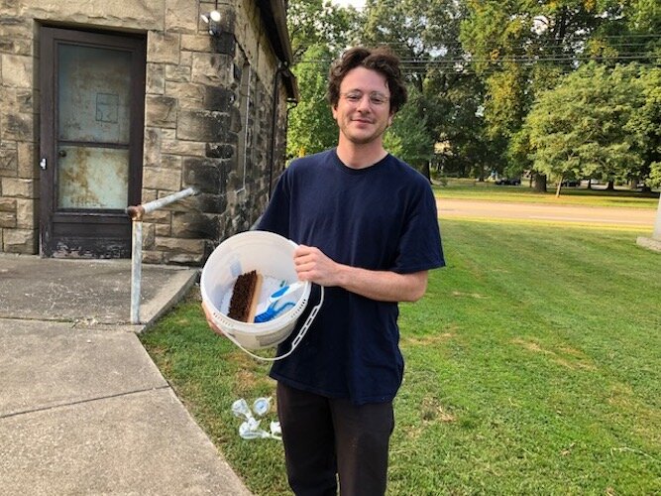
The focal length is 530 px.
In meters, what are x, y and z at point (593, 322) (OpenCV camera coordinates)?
(2.63, 0.75, 5.31)

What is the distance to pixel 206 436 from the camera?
98.5 inches

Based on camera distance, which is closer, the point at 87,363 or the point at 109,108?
the point at 87,363

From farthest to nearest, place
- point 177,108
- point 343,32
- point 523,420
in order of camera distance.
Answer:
point 343,32 > point 177,108 > point 523,420

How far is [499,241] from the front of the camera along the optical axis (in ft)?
35.7

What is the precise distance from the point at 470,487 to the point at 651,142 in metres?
34.6

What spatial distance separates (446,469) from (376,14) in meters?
42.4

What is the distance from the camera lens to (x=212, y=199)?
532cm

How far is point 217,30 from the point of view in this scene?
5059 mm

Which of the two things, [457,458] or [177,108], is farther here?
[177,108]

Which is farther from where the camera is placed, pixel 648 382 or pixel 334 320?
pixel 648 382

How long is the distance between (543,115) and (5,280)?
107 feet

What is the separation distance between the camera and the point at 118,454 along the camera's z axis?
2268mm

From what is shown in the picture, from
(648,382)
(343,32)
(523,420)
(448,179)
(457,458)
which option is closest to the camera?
(457,458)

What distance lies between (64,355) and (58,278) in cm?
168

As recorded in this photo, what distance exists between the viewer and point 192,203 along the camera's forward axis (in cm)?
531

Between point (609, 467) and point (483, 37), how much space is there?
125 feet

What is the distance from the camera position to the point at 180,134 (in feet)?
17.1

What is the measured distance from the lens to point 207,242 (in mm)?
5352

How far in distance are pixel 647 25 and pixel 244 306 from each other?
132 ft

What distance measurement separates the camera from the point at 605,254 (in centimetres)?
977

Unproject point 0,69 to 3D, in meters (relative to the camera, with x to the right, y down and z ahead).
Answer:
(-3.15, -1.70, 5.06)

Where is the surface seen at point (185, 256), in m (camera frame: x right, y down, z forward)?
(-1.46, 0.09, 5.37)
